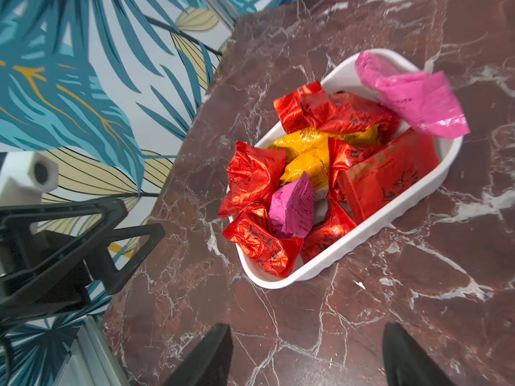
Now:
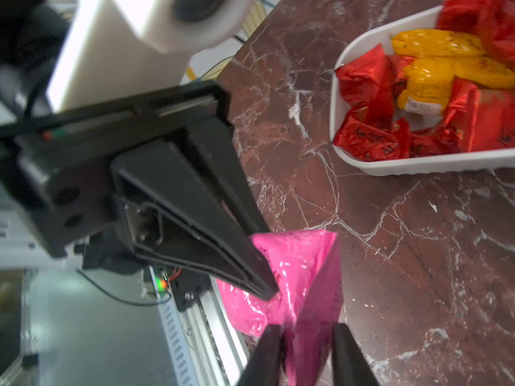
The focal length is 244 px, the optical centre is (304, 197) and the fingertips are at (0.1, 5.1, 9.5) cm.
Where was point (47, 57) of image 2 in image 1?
out of view
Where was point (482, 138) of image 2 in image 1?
[370, 205]
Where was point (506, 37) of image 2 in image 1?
[326, 120]
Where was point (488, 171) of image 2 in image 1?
[388, 227]
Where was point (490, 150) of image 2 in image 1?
[380, 209]
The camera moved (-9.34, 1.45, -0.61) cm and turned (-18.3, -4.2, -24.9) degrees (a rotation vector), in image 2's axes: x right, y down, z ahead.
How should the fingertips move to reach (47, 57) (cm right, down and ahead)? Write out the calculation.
In image 1: out of view, so can't triangulate
Depth ≈ 11.5 cm
Right of the camera ≈ -12.2 cm
Down from the camera ≈ -6.2 cm
Offset = (right, down, depth) - fingertips = (-12.2, -6.2, 11.5) - (0.1, 5.1, 9.5) = (-12.3, -11.3, 2.0) cm
Would the fingertips close on that exact spot? no
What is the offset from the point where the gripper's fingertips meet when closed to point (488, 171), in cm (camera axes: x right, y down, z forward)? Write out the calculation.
In image 1: (388, 227)
Lens distortion: small
Without the rotation = (388, 227) rotated by (18.3, 4.2, 24.9) degrees = (403, 188)
Disparity in x = 403 - 488 = -85 px
Pixels from centre = 403 - 304 = 99 px
Depth = (focal length · move right - pixels from centre · move ahead) / disparity = (244 · (-9.34) - 99 · (-0.61)) / (-85) = (-2278.96 - (-60.39)) / (-85) = -2218.57 / (-85) = 26.1 cm
Right of the camera ≈ 19.8 cm
Down from the camera ≈ -2.5 cm
Offset = (right, down, depth) - fingertips = (19.8, -2.5, 26.1) - (0.1, 5.1, 9.5) = (19.7, -7.6, 16.6) cm
Would the fingertips close on that exact spot? no
